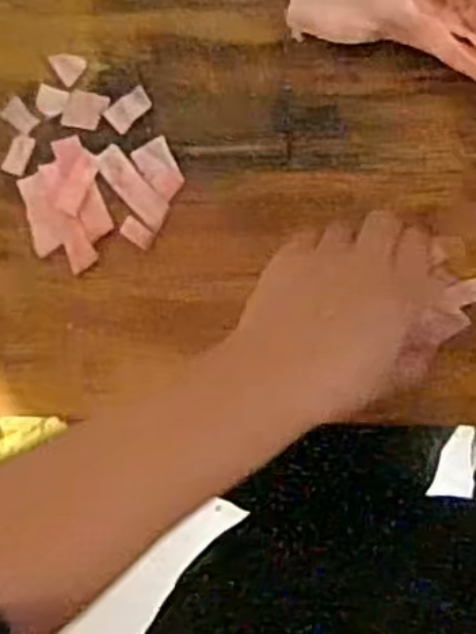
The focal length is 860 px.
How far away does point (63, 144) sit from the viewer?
0.518 m

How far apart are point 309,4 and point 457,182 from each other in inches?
5.04

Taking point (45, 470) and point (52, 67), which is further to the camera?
point (52, 67)

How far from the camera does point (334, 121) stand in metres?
0.495

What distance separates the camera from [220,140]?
50.8 cm

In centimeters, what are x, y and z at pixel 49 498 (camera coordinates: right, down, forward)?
(-7.6, 7.4, 35.8)

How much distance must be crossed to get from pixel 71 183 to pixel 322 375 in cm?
19.7

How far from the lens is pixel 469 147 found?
469mm

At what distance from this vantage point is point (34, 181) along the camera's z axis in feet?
1.717

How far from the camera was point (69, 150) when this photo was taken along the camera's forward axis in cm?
51.8

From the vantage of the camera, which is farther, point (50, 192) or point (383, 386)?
point (50, 192)

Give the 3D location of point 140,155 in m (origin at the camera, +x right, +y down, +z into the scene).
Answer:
(-0.057, -0.096, 0.514)

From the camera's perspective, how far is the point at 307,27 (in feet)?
1.560

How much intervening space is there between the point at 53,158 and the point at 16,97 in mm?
43

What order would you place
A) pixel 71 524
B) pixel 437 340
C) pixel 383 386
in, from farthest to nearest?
pixel 437 340 → pixel 383 386 → pixel 71 524

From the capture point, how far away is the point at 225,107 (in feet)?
1.657

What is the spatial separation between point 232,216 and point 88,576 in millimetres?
238

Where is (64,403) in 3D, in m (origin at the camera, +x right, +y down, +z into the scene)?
(-0.103, 0.052, 0.529)

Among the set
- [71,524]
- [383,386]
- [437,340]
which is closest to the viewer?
[71,524]

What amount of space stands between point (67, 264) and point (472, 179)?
243mm

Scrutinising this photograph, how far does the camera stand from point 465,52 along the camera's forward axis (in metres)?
0.439

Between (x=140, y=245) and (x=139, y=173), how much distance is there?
1.67 inches

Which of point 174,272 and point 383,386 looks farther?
point 174,272
